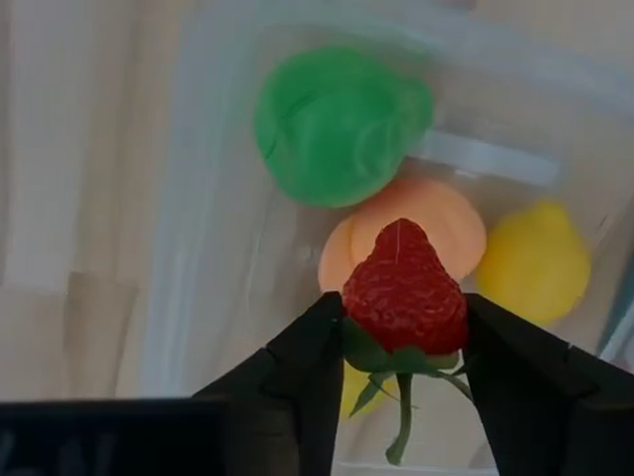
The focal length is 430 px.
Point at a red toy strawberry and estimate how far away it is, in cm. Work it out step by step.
Position in the image: (402, 295)
Endpoints: (345, 343), (466, 338)
Size in pixels = sqrt((466 - 345)^2 + (343 - 338)^2) = 121 px
Physical size ≈ 2.6 cm
Distance = focal length * physical size / size in pixels = 430 * 2.6 / 121 = 9.2 cm
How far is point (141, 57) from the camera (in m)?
0.144
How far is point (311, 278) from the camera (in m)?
0.191
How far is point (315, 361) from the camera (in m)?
0.070
